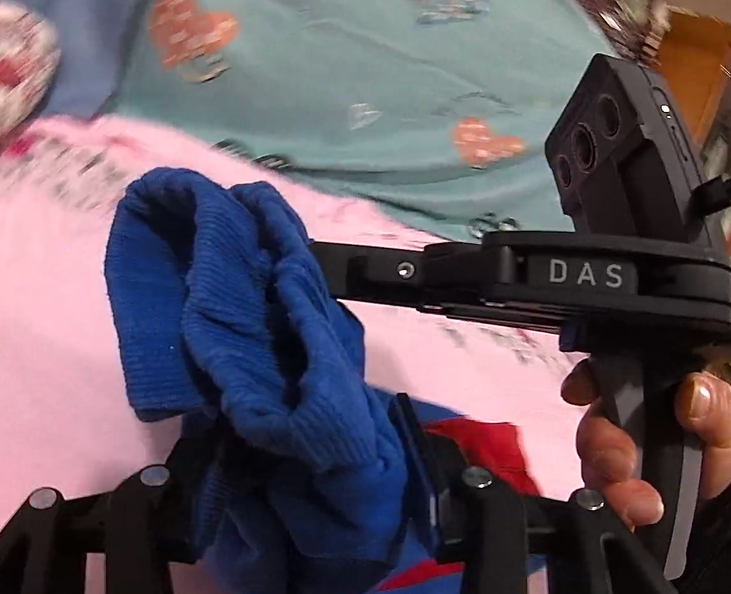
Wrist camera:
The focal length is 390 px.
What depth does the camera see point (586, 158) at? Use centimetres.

Around 14 centimetres.

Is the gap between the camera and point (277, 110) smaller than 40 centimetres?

no

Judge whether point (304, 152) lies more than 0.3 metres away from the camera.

yes

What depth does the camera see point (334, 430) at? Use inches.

Maybe 3 inches.

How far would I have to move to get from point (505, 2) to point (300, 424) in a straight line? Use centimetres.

roughly 83 centimetres

